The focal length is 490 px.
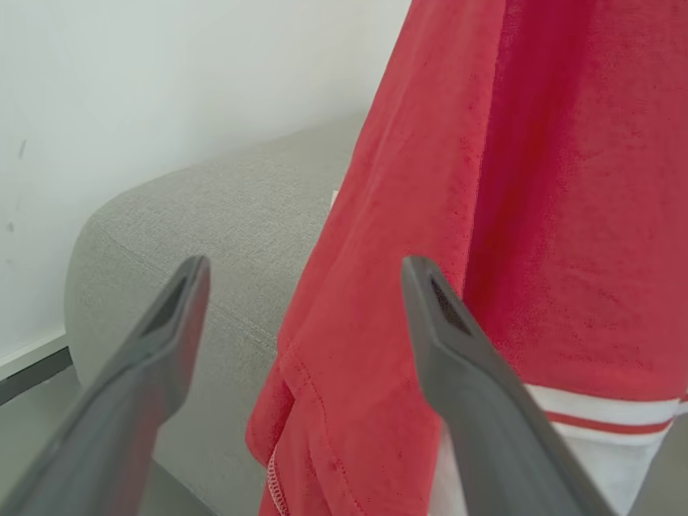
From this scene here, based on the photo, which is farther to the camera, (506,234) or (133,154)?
(133,154)

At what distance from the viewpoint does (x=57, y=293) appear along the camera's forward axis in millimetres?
637

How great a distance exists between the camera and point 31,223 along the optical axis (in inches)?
22.26

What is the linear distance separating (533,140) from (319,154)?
472 mm

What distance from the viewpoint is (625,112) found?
0.580 feet

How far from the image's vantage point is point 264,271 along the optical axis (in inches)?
16.83

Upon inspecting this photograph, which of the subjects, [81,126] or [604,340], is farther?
[81,126]

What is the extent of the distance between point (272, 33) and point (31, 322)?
23.08 inches

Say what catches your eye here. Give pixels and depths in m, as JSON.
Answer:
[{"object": "garment", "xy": [540, 205], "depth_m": 0.190}]

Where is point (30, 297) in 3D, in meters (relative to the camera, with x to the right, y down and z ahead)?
(-0.421, 0.053, 0.603)

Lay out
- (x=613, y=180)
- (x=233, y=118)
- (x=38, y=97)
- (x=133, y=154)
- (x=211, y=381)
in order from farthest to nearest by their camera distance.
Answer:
(x=233, y=118) > (x=133, y=154) > (x=38, y=97) > (x=211, y=381) > (x=613, y=180)

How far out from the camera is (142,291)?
43.5 centimetres

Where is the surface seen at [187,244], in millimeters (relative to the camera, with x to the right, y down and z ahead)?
(-148, -13, 445)

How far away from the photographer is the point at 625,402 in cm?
19.0

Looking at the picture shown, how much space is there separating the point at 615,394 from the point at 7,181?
614 millimetres

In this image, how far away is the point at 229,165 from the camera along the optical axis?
1.913 ft

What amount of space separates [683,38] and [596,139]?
43mm

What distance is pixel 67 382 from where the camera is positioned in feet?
2.156
